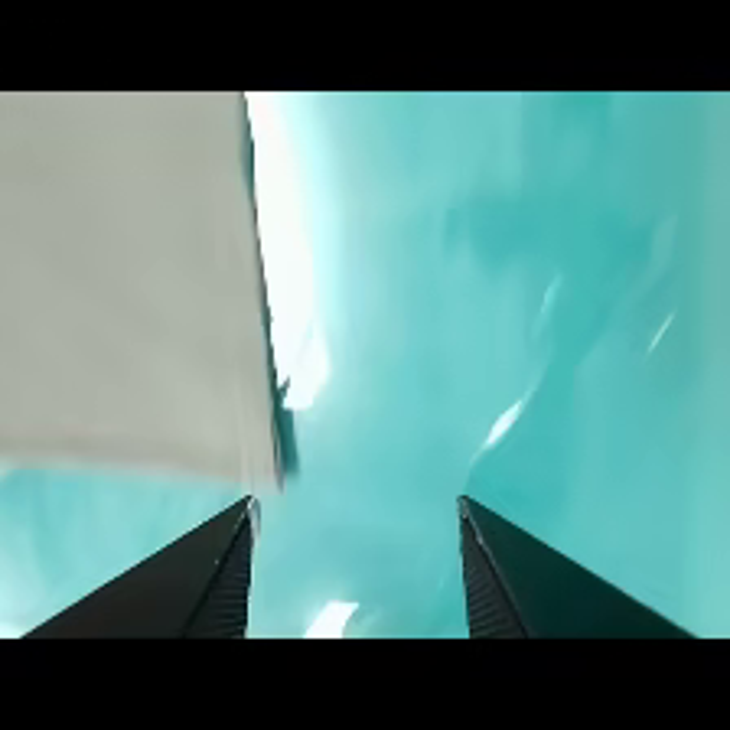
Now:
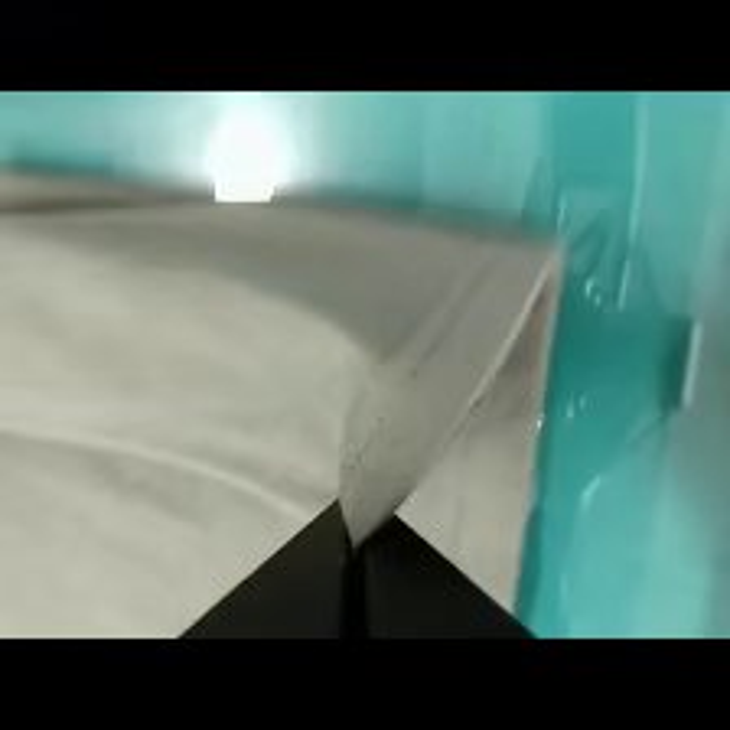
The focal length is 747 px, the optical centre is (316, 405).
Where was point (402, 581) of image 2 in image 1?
on the gripper
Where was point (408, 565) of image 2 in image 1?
on the gripper
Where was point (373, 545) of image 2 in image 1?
on the gripper
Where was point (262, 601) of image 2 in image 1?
on the gripper
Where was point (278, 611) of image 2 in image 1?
on the gripper
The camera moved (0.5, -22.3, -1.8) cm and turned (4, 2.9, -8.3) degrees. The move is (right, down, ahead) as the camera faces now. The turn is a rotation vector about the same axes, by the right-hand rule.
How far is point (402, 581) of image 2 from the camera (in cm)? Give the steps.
Match in image 1: it moves with the camera, so can't triangulate
Estimated depth ≈ 12.1 cm
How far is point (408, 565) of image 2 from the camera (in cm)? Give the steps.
Match in image 1: it moves with the camera, so can't triangulate
Estimated depth ≈ 12.7 cm
